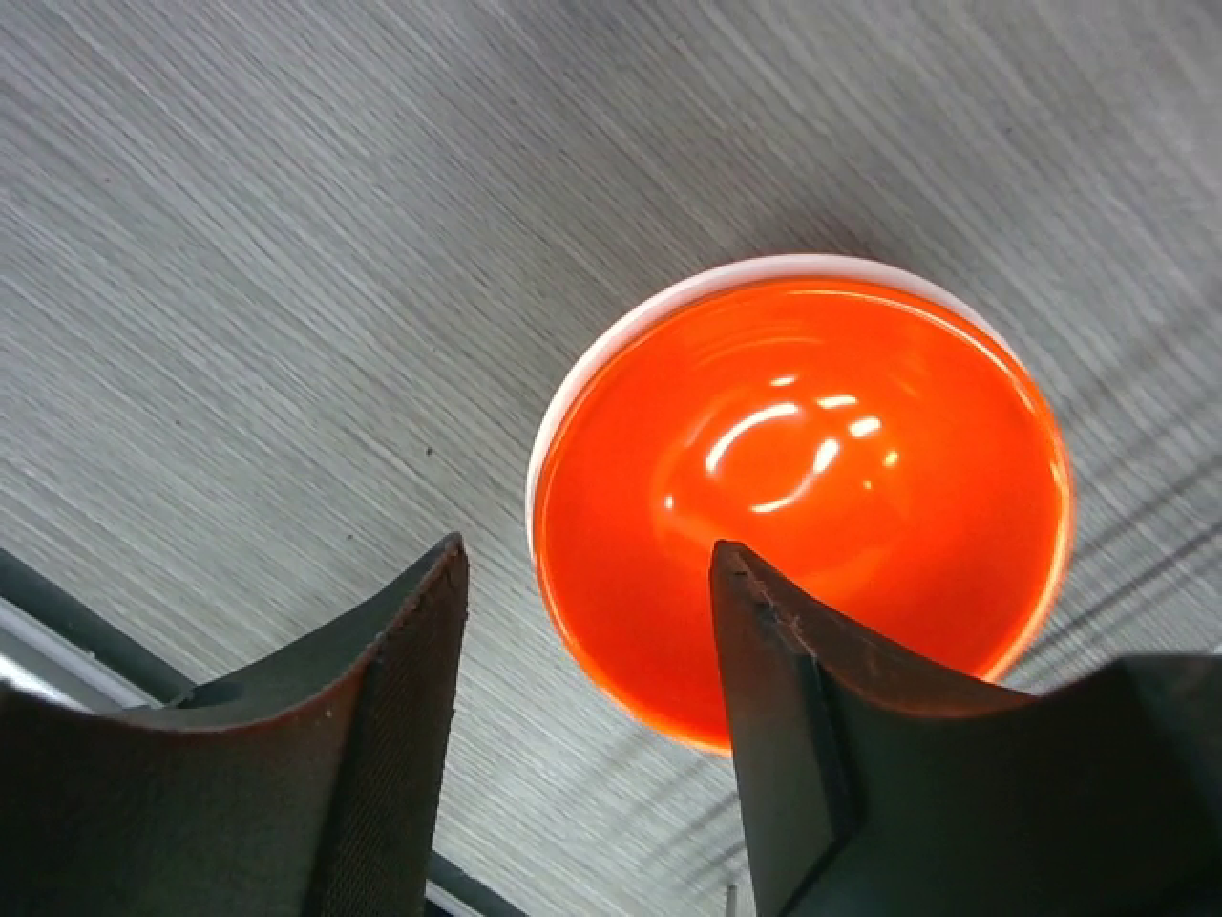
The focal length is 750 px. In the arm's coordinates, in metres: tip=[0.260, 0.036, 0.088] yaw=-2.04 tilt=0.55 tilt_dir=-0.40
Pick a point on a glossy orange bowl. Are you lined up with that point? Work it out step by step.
Glossy orange bowl: at (812, 409)
Spot straight below the gripper: (603, 491)
Offset right in the image ≈ 0.052 m
Offset up in the image ≈ 0.017 m
Image right, in the arm's axes = (cos(yaw), sin(yaw)) = (cos(-2.04), sin(-2.04)) = (-0.452, -0.892)
Image up, in the arm's axes = (-sin(yaw), cos(yaw)) = (0.892, -0.452)
Move = offset right × image right + offset up × image up = 0.052 × (-0.452, -0.892) + 0.017 × (0.892, -0.452) = (-0.008, -0.054) m
New position = tip + move = (0.260, 0.036) + (-0.008, -0.054) = (0.252, -0.018) m
Distance to move = √((-0.008)² + (-0.054)²) = 0.055 m
Lined up (within 0.02 m)? 0.055 ≥ 0.02, so no
